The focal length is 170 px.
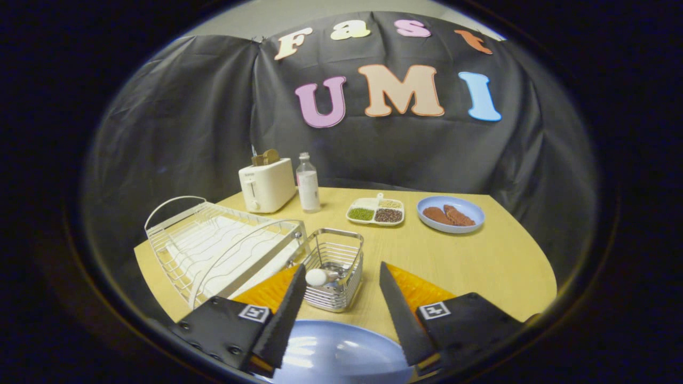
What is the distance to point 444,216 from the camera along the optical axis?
1.346 ft

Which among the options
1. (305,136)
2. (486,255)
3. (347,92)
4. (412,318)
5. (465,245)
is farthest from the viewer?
(305,136)

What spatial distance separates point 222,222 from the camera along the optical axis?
0.464 metres

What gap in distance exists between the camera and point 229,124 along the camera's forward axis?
761mm

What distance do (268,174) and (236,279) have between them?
1.336ft

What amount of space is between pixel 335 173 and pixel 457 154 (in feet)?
1.886

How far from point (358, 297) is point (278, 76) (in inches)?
46.41

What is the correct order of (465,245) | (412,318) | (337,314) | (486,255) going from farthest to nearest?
1. (465,245)
2. (486,255)
3. (337,314)
4. (412,318)

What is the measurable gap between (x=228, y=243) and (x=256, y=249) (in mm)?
97

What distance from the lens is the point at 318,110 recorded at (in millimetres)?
740

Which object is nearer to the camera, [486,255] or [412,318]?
[412,318]

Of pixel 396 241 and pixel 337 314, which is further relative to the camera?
pixel 396 241

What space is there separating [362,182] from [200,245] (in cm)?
71.4

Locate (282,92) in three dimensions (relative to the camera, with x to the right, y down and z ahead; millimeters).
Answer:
(-346, -682, 752)

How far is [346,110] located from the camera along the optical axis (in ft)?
2.295

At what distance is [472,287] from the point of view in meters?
0.194

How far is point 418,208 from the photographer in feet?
1.529

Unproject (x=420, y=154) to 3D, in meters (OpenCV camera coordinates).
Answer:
(0.326, -0.214, 0.673)

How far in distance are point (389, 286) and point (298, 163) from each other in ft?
2.879

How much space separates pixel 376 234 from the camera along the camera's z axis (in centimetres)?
39.7

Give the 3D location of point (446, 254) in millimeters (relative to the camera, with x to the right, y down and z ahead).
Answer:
(207, 129, 294)

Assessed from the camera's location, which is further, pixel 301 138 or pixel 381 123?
pixel 301 138

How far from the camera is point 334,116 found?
0.728 m
